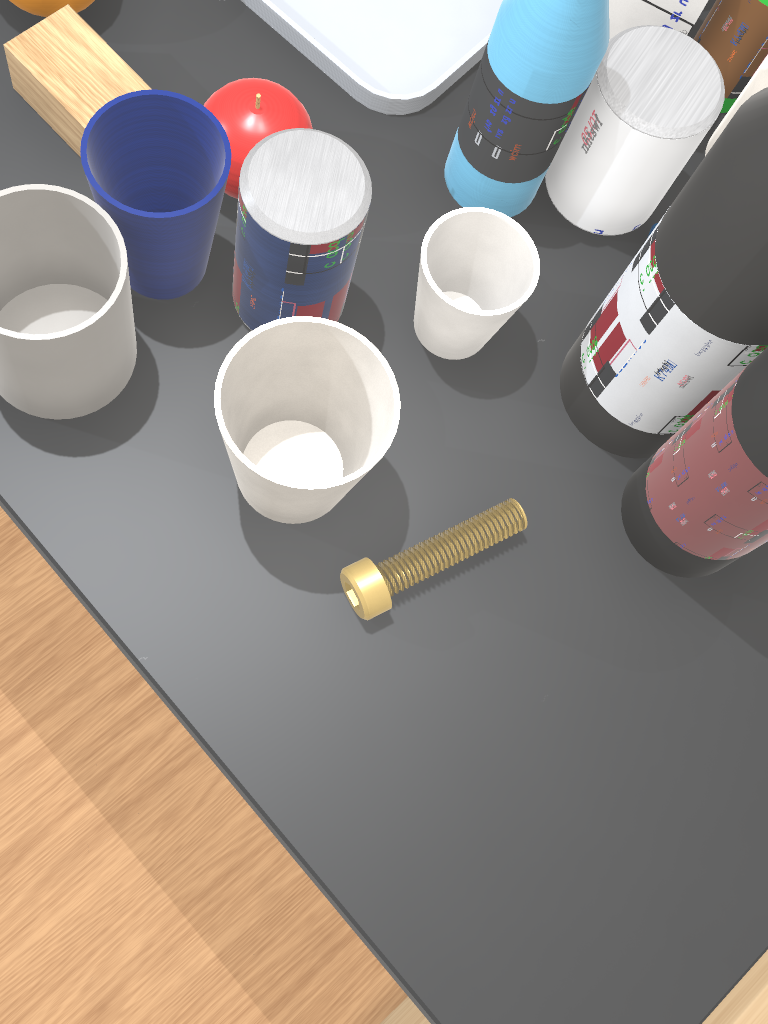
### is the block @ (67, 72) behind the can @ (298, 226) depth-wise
yep

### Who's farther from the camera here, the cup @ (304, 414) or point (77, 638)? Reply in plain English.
Point (77, 638), by depth.

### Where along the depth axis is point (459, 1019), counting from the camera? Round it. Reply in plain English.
It's roughly 59 centimetres from the lens.

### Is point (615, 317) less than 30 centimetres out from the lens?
nope

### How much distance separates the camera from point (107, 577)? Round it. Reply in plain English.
Approximately 63 centimetres.

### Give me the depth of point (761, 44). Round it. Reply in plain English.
The depth is 72 centimetres.

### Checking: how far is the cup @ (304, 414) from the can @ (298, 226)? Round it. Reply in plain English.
Roughly 12 centimetres.

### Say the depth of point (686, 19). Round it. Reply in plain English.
I'd estimate 67 centimetres.

